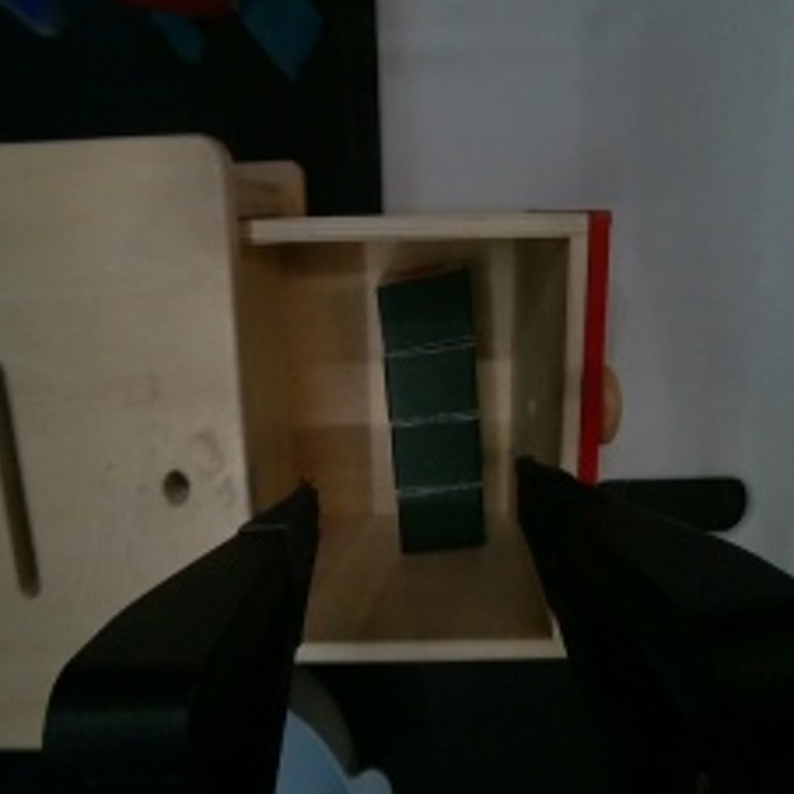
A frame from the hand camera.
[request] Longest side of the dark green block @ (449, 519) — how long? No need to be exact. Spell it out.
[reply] three centimetres
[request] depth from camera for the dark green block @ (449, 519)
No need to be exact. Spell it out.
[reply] twenty-two centimetres
